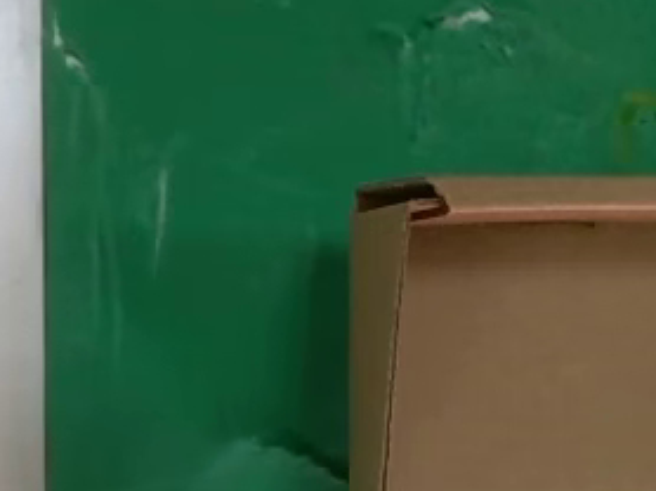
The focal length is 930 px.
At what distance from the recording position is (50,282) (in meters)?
0.242

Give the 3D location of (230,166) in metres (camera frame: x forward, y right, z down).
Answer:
(0.258, -0.027, -0.021)

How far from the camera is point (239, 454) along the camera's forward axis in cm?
25.6

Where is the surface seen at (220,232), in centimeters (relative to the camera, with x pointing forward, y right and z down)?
(25.6, -3.0, -0.3)

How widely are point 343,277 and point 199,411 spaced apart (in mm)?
56

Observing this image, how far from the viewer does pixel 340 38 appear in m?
0.269

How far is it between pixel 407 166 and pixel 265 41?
0.175 ft

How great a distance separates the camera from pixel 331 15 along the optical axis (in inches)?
10.56

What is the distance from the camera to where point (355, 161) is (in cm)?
26.9

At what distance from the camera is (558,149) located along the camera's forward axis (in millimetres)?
291

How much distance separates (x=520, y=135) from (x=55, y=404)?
15.7 cm

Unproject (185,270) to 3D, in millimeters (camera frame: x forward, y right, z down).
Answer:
(253, -39, 7)

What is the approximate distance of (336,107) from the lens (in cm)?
26.8

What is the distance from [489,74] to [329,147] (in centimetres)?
5.5

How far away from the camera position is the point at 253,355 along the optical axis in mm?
258

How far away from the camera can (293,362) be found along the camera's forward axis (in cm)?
26.2

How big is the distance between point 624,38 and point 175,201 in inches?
5.91

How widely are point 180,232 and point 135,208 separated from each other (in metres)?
0.013
